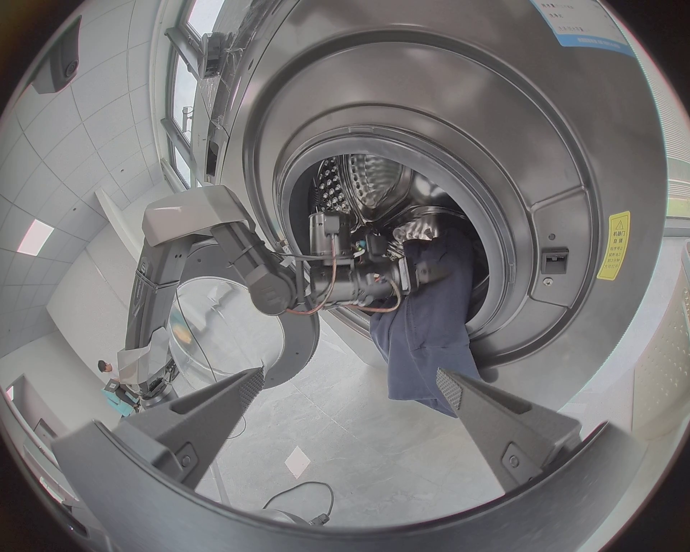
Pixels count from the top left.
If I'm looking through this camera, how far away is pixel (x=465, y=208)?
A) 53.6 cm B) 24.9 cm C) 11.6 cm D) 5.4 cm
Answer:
C
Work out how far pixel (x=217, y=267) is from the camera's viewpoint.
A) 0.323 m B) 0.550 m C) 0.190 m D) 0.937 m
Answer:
A
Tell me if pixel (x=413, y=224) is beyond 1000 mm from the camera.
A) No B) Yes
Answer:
A
